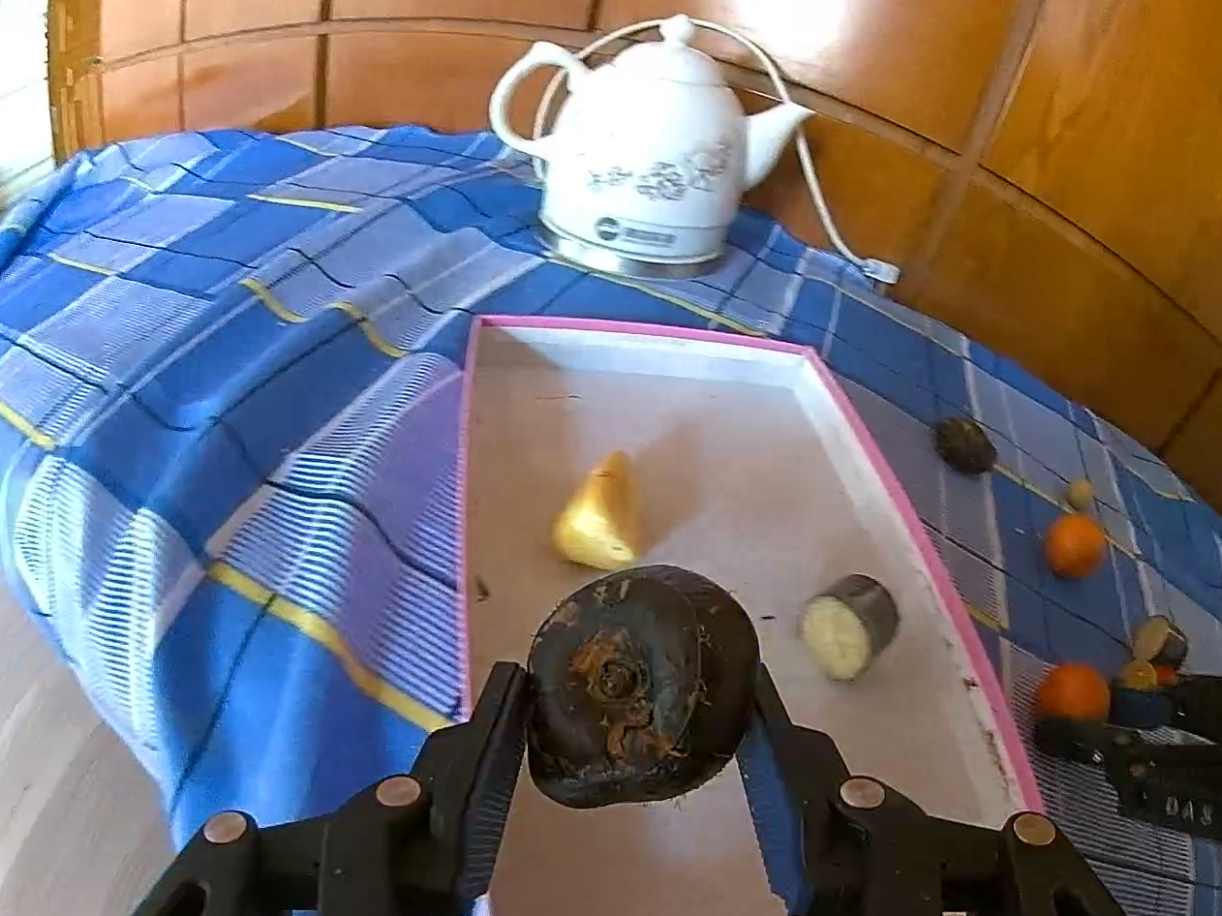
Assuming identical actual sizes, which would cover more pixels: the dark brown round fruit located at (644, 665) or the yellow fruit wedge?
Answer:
The dark brown round fruit
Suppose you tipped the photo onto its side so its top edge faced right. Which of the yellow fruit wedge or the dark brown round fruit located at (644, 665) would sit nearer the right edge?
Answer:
The yellow fruit wedge
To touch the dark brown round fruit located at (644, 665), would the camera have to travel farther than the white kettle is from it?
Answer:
No
